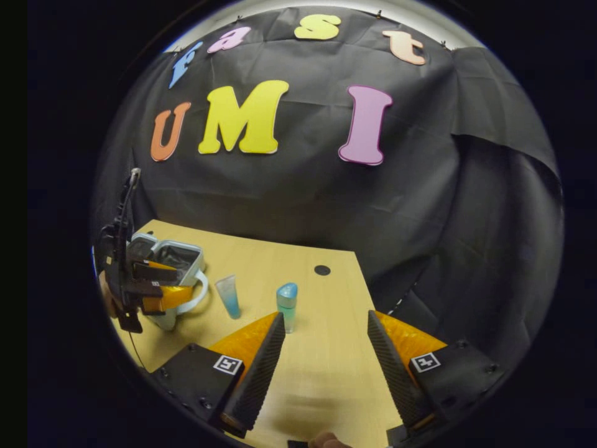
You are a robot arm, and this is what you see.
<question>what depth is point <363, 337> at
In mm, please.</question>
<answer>Approx. 372 millimeters</answer>
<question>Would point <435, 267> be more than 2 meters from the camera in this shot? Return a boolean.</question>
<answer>False</answer>
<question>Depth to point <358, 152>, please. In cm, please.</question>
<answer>Approx. 61.0 centimeters</answer>
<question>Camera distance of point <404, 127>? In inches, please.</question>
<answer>Approx. 22.7 inches</answer>
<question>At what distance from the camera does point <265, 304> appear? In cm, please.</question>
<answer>Approx. 47.2 centimeters</answer>
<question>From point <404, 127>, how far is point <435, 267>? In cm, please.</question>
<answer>Approx. 73.2 centimeters</answer>
